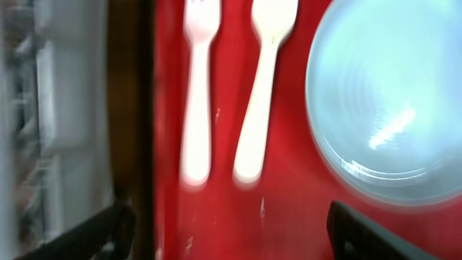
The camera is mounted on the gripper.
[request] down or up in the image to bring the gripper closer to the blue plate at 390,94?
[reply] up
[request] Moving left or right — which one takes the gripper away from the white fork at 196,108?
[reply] right
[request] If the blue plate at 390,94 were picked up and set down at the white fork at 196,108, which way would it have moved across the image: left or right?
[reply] left
